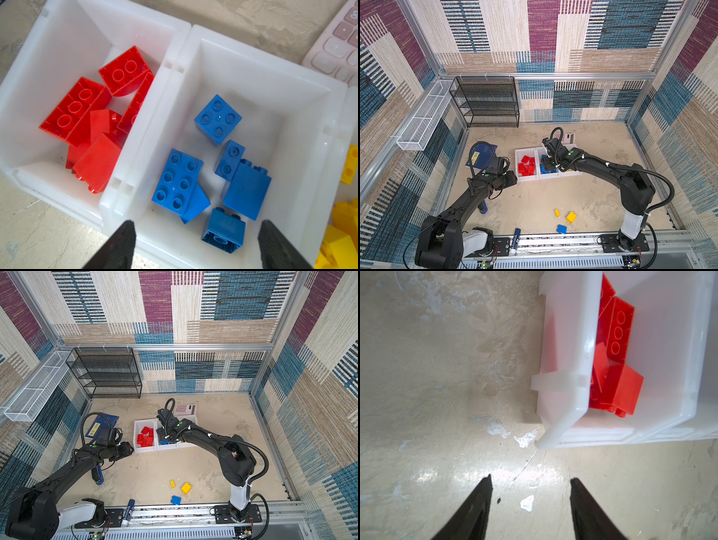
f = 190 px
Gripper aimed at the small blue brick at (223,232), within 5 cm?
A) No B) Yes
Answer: A
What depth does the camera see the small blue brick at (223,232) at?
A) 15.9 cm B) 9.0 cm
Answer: A
